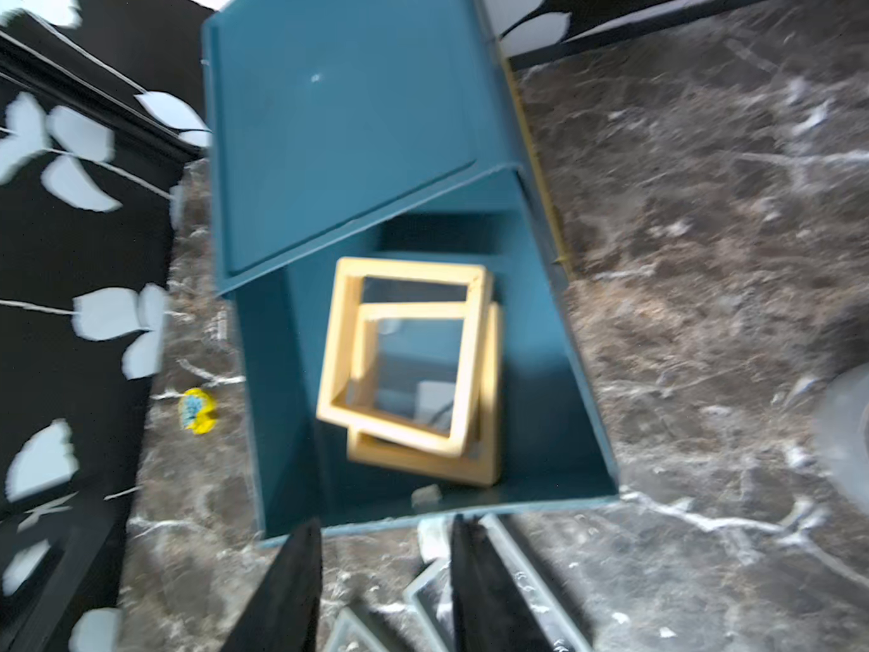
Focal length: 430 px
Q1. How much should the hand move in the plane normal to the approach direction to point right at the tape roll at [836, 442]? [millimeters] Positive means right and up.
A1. (272, -99)

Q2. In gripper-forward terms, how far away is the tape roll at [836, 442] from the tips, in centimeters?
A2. 13.1

